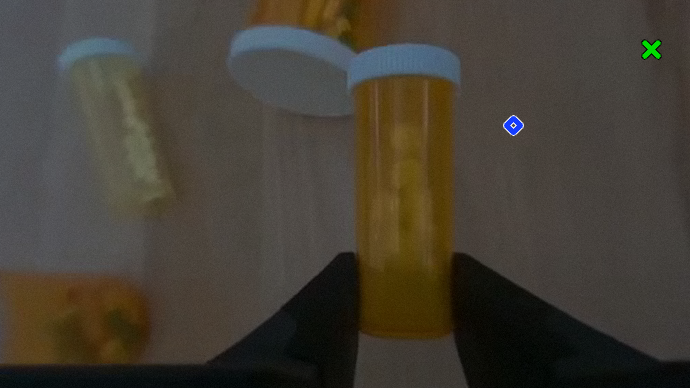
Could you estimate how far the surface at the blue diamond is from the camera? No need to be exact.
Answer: 15 cm.
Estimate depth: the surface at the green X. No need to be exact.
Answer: 14 cm or so.
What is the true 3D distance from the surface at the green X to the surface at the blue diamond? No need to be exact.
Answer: Approximately 5 cm.
